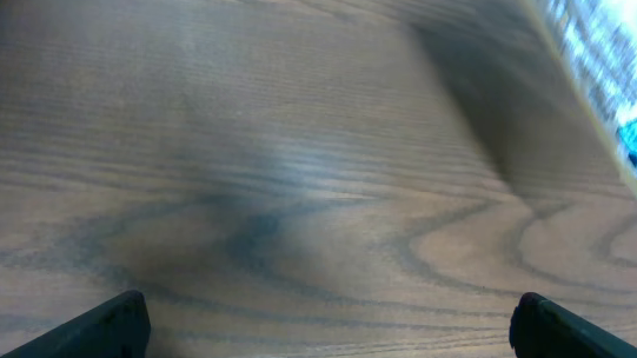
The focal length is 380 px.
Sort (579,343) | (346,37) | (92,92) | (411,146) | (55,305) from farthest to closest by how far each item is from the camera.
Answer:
1. (346,37)
2. (411,146)
3. (92,92)
4. (55,305)
5. (579,343)

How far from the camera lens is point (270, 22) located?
0.330 meters

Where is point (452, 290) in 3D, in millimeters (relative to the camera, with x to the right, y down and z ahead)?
(95, 79, 268)

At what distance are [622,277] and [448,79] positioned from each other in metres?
0.227

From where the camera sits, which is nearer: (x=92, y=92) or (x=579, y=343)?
(x=579, y=343)

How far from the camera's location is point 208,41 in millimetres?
303

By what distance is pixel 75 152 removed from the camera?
23.9 cm

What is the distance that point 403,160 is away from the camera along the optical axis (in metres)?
0.304

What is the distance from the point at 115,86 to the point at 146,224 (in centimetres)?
10.3

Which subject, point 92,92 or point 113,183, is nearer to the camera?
point 113,183

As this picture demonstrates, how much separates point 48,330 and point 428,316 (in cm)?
22.0

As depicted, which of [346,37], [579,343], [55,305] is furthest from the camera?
[346,37]

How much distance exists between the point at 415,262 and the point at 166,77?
22.3cm

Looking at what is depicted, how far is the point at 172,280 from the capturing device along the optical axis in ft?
0.732

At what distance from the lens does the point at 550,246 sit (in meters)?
0.308

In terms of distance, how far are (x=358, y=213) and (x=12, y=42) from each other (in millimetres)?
262

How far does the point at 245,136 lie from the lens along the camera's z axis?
0.905ft

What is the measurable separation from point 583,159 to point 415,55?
0.633 feet

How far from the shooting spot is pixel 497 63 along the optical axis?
390 millimetres

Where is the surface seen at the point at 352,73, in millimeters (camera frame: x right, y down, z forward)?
(30, -91, 329)

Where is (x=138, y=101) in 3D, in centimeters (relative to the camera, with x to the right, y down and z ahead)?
(-12.4, -5.3, 26.5)

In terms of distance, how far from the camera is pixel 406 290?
0.259 m

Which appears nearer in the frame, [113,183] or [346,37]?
[113,183]
